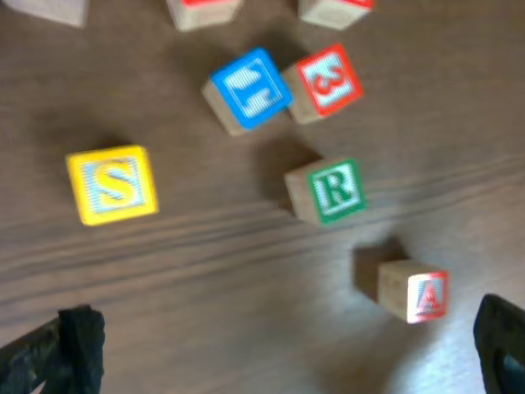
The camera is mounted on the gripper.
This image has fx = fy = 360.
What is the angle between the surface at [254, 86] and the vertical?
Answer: around 89 deg
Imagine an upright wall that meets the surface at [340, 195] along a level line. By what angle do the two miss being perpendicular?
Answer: around 5 deg
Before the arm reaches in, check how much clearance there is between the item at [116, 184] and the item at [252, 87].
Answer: around 4.4 cm
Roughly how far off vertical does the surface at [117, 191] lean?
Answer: around 88 deg
